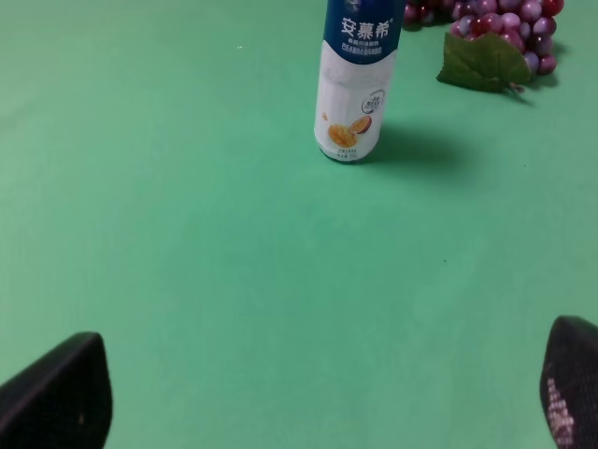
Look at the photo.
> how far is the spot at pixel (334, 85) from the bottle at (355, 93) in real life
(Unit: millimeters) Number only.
14
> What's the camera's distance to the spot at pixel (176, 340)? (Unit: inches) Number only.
13.2
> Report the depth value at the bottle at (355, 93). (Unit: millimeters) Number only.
348
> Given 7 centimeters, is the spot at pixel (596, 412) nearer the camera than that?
no
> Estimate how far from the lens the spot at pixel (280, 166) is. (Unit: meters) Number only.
0.408
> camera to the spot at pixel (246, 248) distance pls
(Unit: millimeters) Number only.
370
